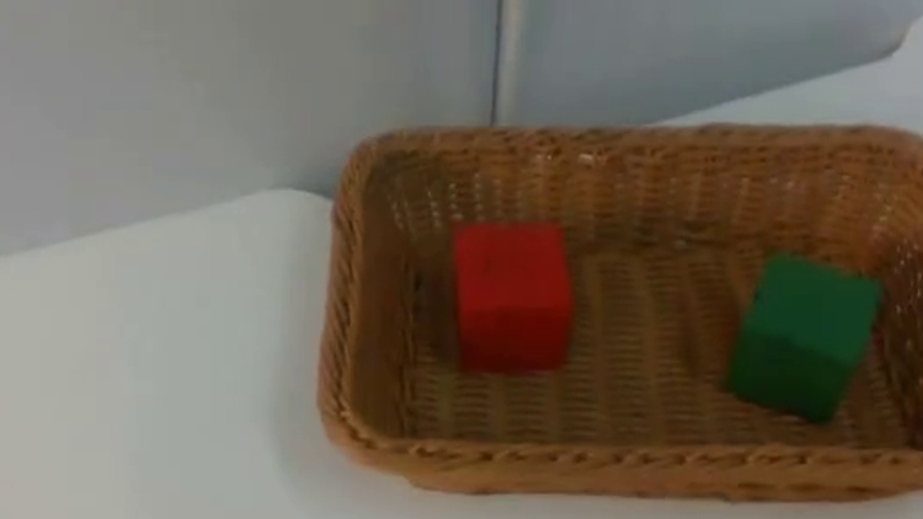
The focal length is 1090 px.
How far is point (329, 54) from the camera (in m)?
0.538
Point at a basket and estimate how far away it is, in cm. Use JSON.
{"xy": [673, 215], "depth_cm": 54.6}
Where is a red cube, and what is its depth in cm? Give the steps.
Pixel: (514, 294)
Opposite edges: (510, 224), (518, 371)
Apparent size = √((518 - 510)² + (371 - 224)²) = 147 px
Physical size ≈ 6.7 cm
Distance = focal length × physical size / apparent size = 1090 × 6.7 / 147 = 49.7 cm
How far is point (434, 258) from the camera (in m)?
0.552
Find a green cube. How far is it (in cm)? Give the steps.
Pixel: (806, 326)
Opposite edges: (781, 409), (826, 267)
Apparent size = √((826 - 781)² + (409 - 267)²) = 149 px
Physical size ≈ 6.5 cm
Distance = focal length × physical size / apparent size = 1090 × 6.5 / 149 = 47.6 cm
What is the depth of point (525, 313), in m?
0.470
